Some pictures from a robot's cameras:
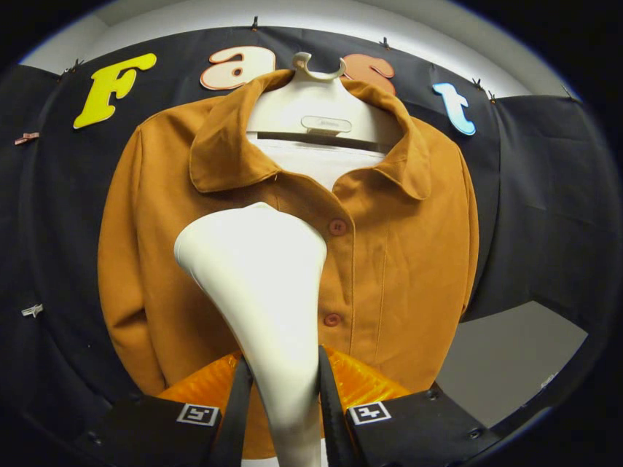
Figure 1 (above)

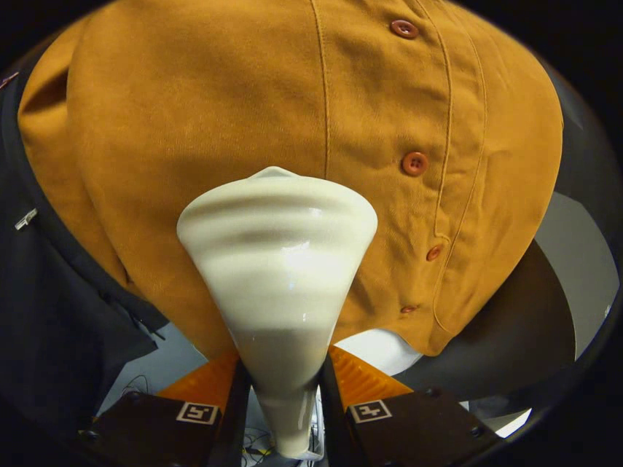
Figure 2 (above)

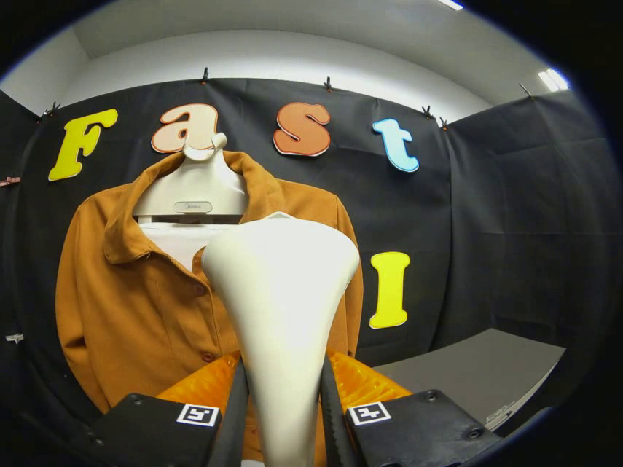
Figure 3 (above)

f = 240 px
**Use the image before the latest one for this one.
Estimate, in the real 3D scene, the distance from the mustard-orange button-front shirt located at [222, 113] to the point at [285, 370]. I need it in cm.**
That's roughly 14.6 cm.

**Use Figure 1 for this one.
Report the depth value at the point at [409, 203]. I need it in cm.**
21.5 cm.

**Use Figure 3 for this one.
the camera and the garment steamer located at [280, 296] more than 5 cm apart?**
yes

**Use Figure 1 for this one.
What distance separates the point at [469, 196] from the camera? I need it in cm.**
Somewhere near 25.0 cm.

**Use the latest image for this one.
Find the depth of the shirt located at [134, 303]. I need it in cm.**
The shirt located at [134, 303] sits about 20.8 cm away.

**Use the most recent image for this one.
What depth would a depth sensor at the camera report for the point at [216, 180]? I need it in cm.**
It's roughly 26.6 cm from the lens.

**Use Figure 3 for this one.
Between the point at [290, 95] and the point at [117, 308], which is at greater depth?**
My answer is the point at [290, 95].

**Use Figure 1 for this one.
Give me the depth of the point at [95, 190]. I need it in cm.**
It's roughly 47.9 cm from the lens.

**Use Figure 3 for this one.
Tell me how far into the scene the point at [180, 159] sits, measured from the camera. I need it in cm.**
The depth is 26.3 cm.

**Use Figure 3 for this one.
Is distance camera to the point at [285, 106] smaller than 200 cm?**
yes

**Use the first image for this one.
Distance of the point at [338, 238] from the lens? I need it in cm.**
Estimated at 20.4 cm.

